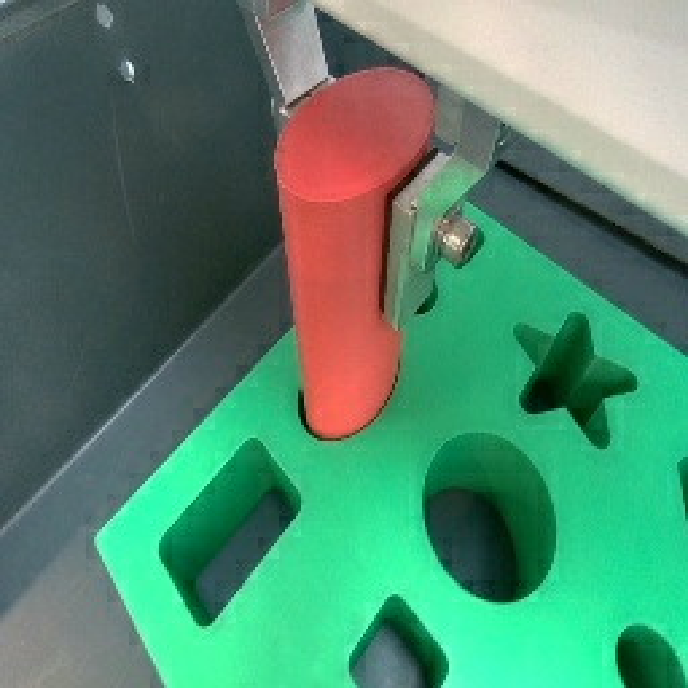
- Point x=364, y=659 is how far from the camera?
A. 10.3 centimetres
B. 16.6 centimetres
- B.
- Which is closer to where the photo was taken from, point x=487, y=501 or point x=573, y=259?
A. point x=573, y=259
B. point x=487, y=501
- B.
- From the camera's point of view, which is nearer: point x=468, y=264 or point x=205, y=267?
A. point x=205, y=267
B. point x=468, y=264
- B.
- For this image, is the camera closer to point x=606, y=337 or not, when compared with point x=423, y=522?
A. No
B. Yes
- A.
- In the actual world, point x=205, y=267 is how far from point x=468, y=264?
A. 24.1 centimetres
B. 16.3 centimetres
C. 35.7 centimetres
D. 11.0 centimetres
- B.
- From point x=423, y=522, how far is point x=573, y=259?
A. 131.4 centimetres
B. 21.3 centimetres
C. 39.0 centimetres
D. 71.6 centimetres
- B.
